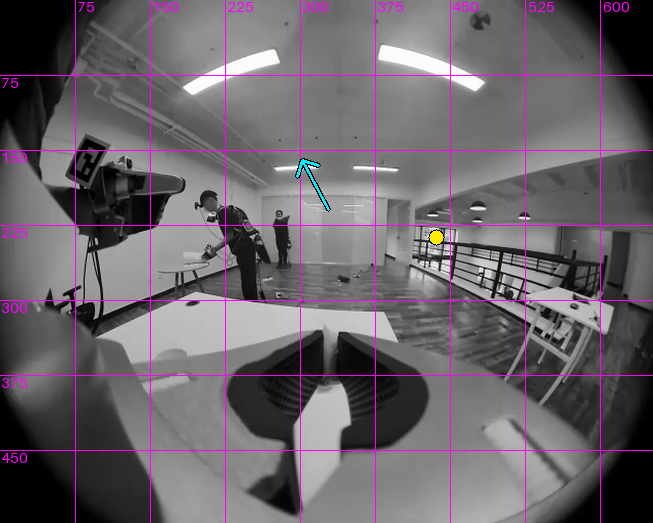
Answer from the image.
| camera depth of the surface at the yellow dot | 4.32 m |
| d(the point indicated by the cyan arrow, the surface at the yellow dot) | 4.81 m |
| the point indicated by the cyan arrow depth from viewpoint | 4.33 m |
